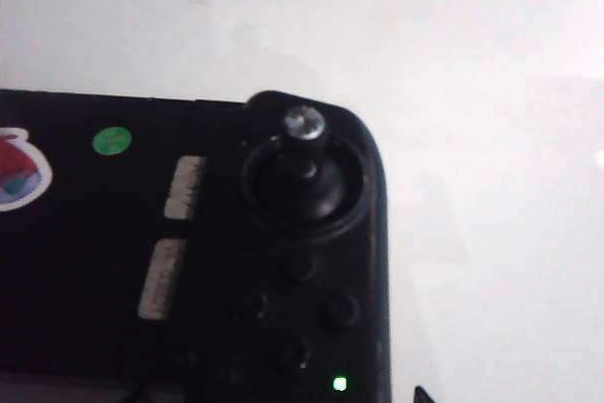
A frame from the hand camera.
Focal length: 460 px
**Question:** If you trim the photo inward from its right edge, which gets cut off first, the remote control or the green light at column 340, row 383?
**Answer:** the green light

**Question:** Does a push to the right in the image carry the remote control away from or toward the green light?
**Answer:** toward

